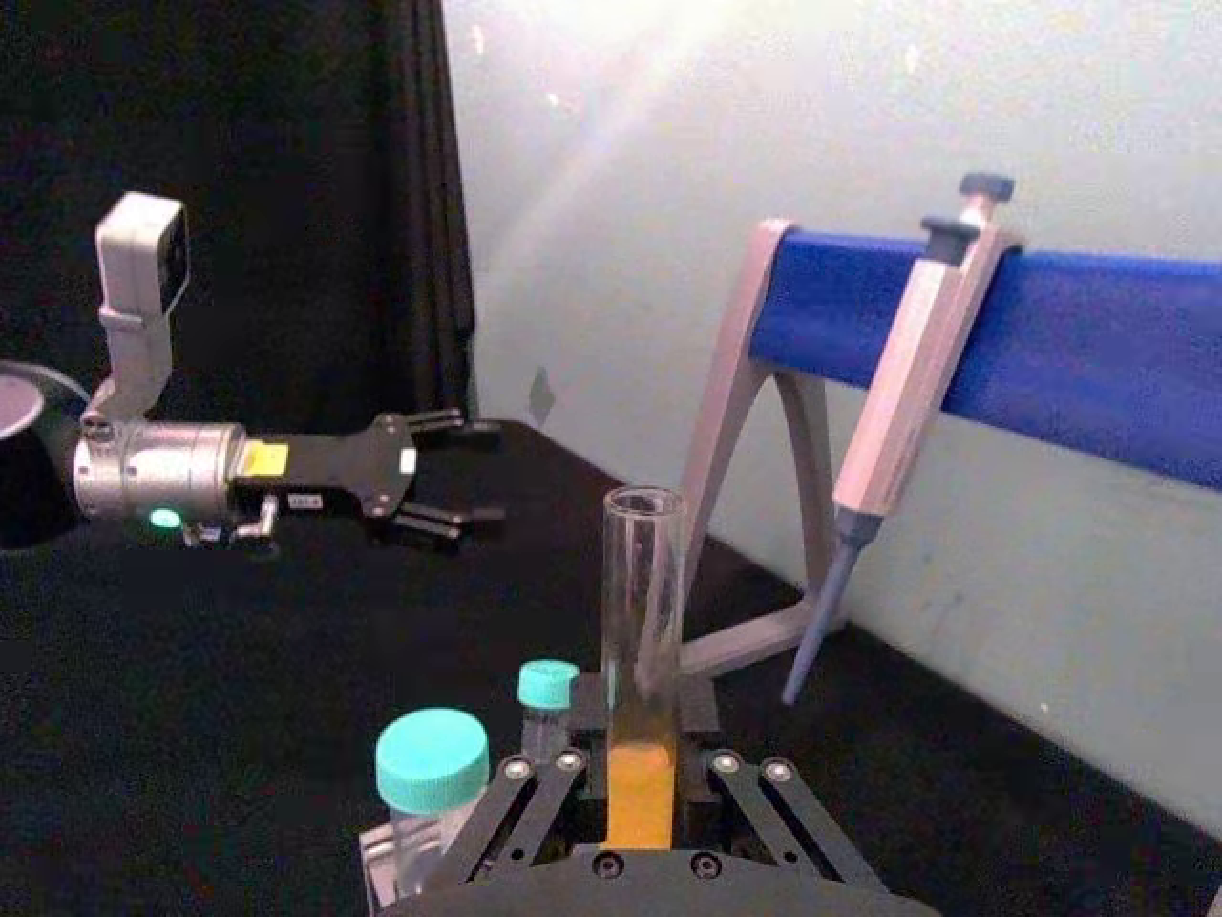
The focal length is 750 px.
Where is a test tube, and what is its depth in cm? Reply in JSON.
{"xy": [642, 516], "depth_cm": 13.5}
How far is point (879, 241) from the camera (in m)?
0.344
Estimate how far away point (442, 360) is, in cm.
105.4
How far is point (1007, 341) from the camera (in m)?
0.285
